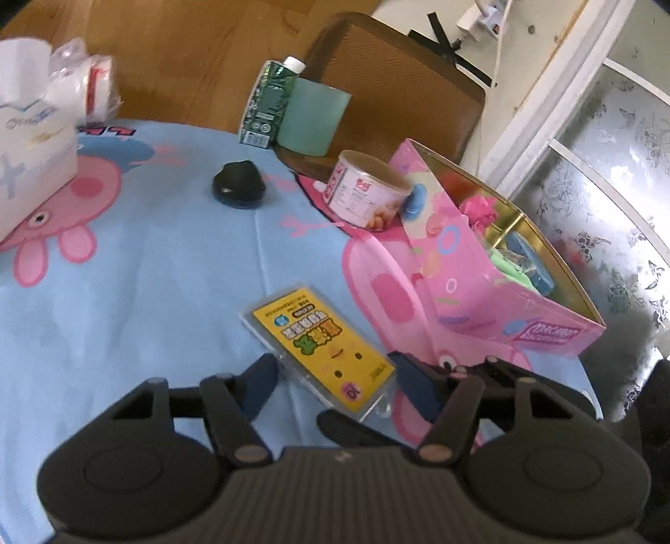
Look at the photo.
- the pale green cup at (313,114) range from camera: 36.1cm
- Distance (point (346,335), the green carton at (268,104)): 31.9cm
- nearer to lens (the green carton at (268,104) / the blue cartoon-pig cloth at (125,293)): the blue cartoon-pig cloth
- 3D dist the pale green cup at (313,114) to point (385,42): 17.4cm
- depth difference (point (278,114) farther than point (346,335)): 17.0cm
